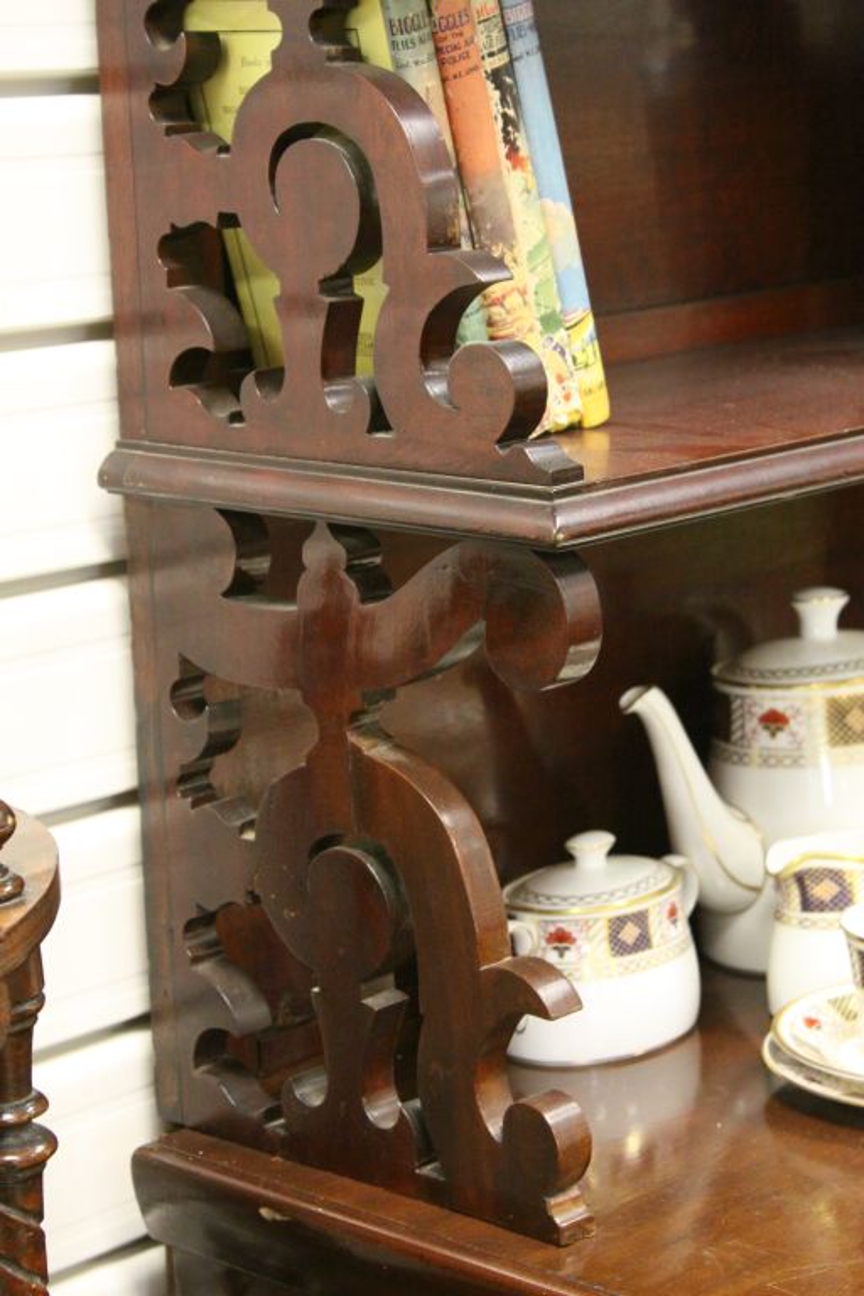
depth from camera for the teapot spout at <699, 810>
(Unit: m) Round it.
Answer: about 1.94m
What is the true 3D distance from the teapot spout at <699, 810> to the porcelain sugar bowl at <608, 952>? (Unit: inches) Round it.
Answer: about 5in
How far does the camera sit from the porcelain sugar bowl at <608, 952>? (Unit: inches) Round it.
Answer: about 73in
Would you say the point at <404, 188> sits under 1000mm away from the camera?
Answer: no
